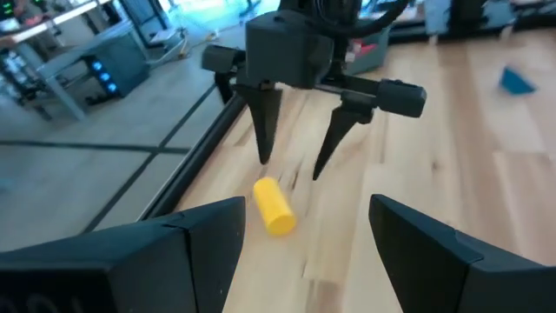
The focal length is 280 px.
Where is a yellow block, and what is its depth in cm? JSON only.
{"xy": [274, 206], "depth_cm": 29.0}
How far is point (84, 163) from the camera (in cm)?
219.3
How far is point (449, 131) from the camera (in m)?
0.34
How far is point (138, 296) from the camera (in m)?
0.04
